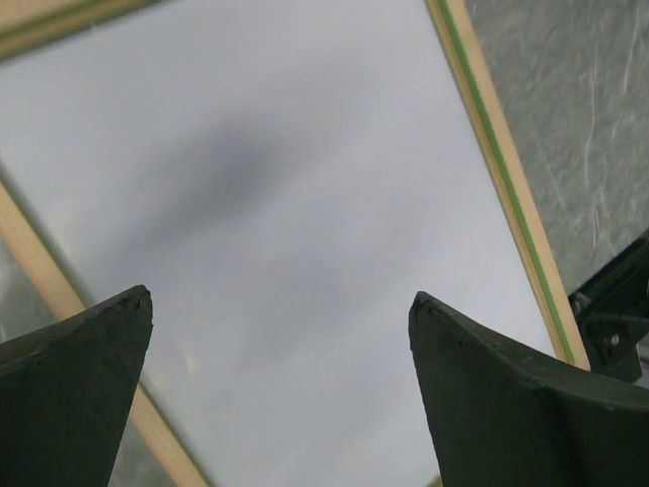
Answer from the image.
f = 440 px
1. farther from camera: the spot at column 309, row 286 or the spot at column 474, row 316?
the spot at column 474, row 316
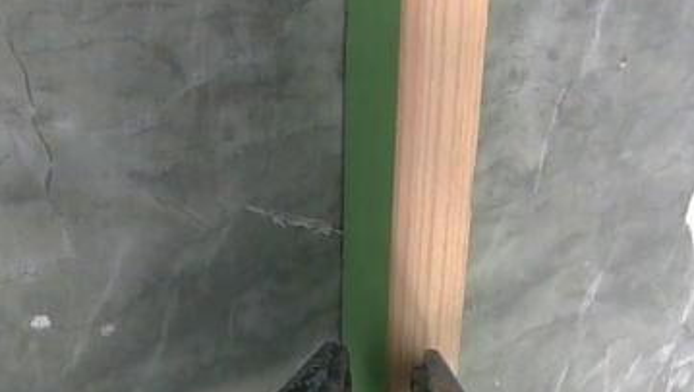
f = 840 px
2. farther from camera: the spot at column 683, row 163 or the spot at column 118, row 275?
the spot at column 683, row 163
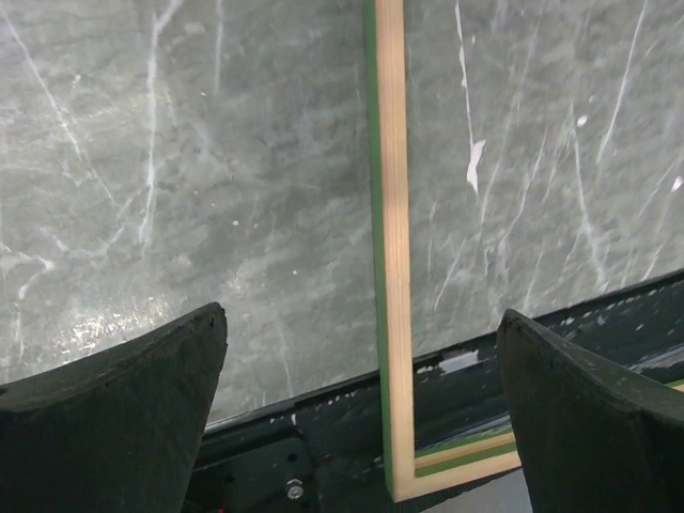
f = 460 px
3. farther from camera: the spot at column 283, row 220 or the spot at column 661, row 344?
the spot at column 661, row 344
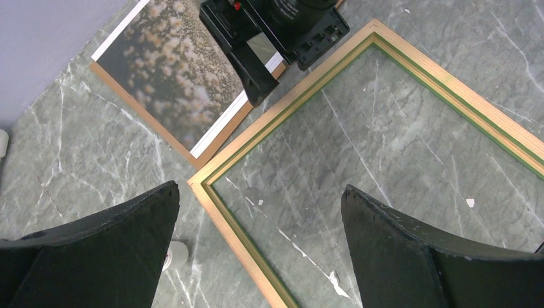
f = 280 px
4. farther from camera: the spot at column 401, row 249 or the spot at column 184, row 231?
the spot at column 184, row 231
